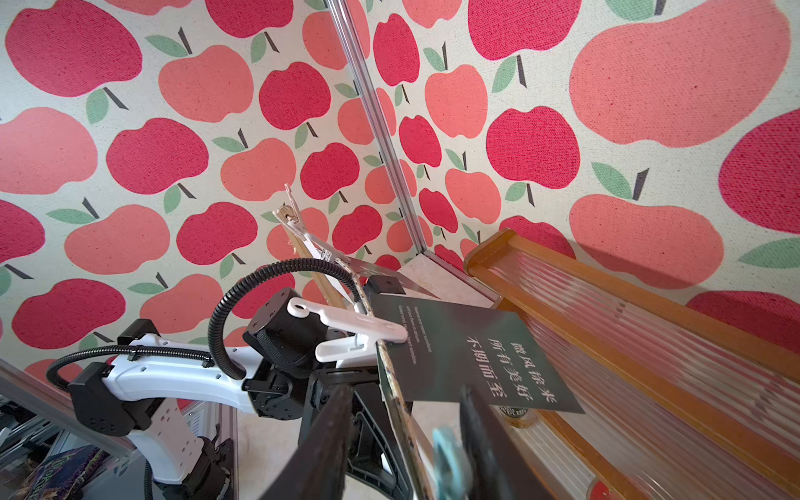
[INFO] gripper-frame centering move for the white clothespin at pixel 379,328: 17 millimetres left; 51 millimetres down
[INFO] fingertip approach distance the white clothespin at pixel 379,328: 87 millimetres
